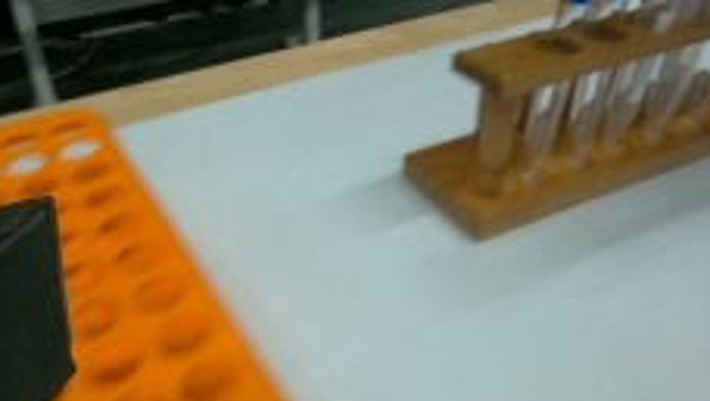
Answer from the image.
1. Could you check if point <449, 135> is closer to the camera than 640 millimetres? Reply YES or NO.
YES
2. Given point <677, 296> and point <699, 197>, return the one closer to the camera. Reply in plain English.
I'd say point <677, 296>.
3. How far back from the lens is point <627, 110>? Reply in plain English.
Looks like 357 millimetres.
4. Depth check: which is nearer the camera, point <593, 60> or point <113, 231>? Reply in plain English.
Point <113, 231> is closest.
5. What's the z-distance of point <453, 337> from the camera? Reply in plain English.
The depth is 279 millimetres.
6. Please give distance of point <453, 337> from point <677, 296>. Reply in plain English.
Approximately 104 millimetres.
